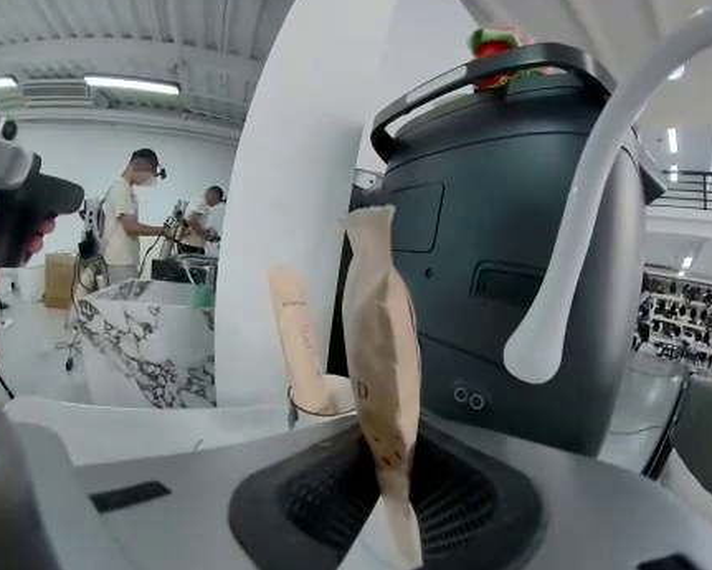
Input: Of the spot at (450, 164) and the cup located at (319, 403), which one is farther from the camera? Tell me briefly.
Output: The spot at (450, 164) lies farther out.
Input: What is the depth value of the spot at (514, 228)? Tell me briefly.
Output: About 27.4 centimetres from the camera.
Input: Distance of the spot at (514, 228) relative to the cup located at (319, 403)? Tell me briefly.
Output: 30.6 centimetres
